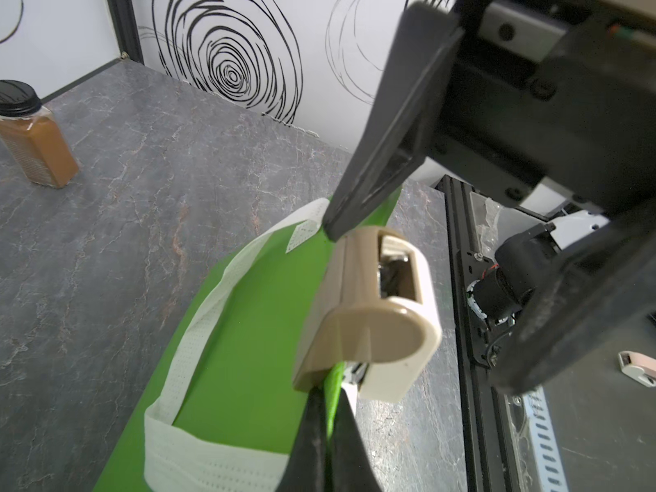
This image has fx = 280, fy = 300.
For this image, determine the depth of the spot at pixel <390, 97>. No need to be exact. Answer in a sentence.
The camera is 96 millimeters from the spot at pixel <390, 97>.
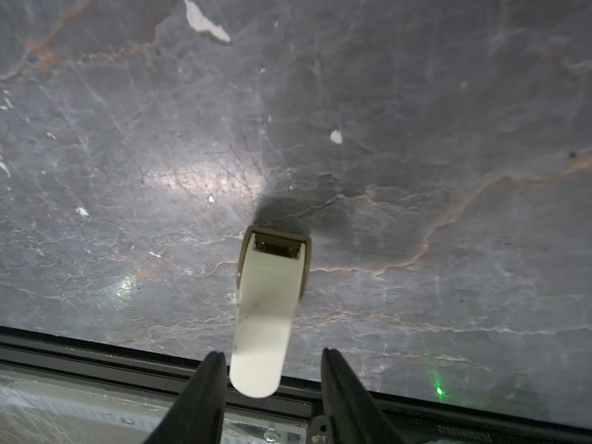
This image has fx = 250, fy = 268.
For this image, determine the depth of the spot at pixel <160, 281>. No need to be exact. Answer in a sentence.
The camera is 137 millimeters from the spot at pixel <160, 281>.
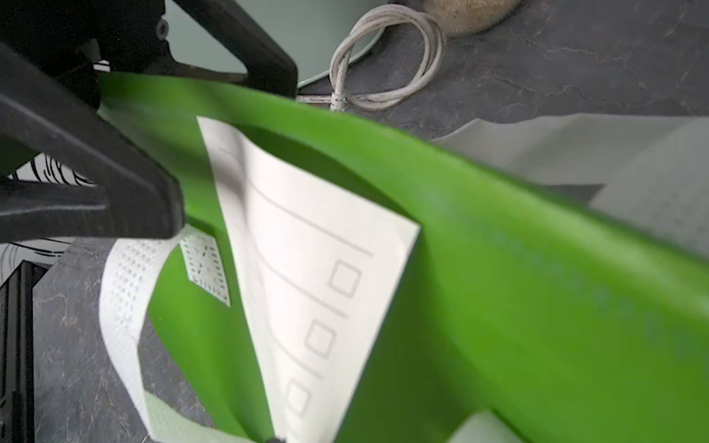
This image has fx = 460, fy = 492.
For this image, determine the depth of the spot at pixel <34, 360>. No need to be exact. Answer in a sentence.
The camera is 519 millimeters from the spot at pixel <34, 360>.
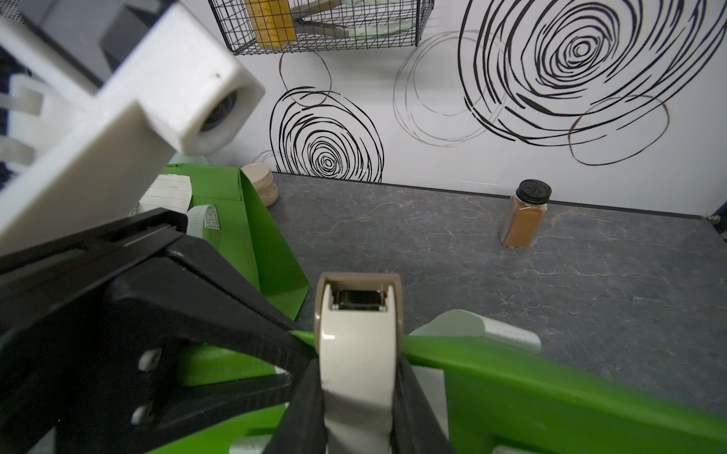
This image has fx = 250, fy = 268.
For this image, determine the depth of the spot at pixel <458, 25>. No need to be exact. Answer in a sentence.
The camera is 406 millimeters from the spot at pixel <458, 25>.
